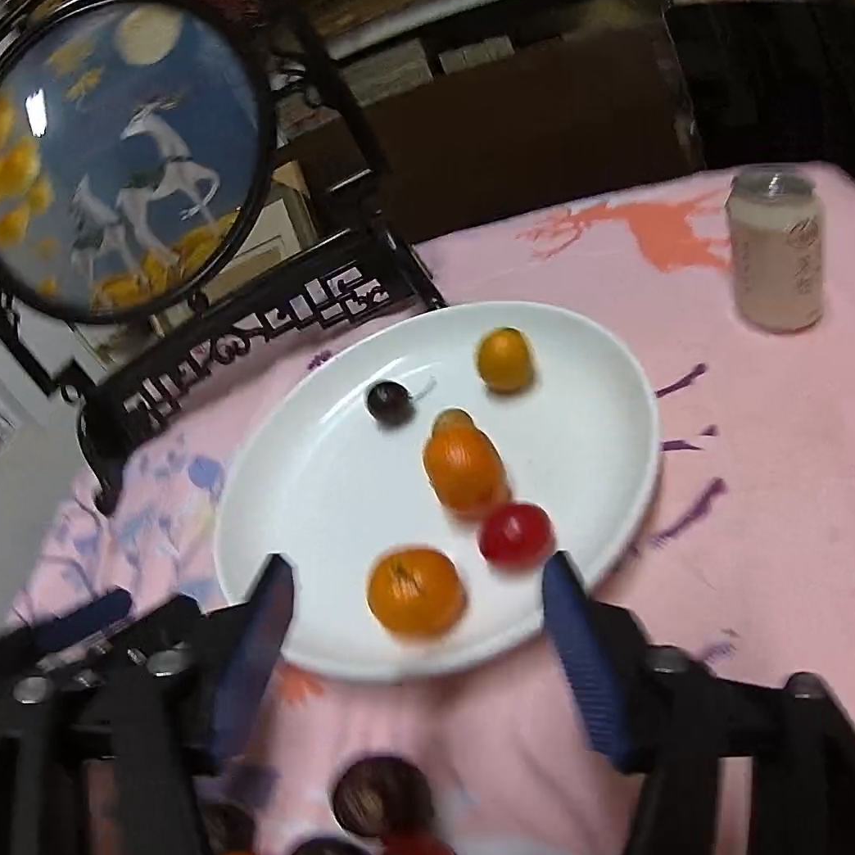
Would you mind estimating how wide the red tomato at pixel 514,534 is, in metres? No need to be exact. Best guess: 0.03 m.
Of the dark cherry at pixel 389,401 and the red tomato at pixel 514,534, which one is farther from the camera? The dark cherry is the more distant one.
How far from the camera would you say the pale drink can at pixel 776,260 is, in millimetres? The depth is 222 mm.
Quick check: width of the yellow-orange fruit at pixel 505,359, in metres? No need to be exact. Maybe 0.03 m.
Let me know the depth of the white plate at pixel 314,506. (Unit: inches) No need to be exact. It's roughly 12 in from the lens.
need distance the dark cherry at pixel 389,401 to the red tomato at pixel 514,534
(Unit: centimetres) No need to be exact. Straight line: 14 cm.
